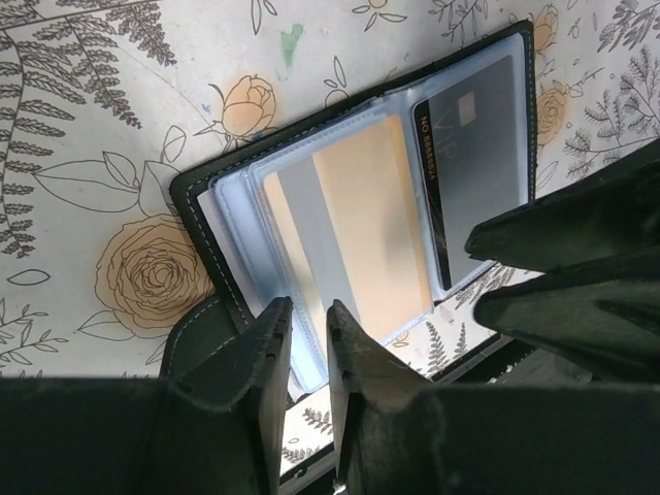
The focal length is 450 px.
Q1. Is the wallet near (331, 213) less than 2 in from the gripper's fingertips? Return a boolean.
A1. true

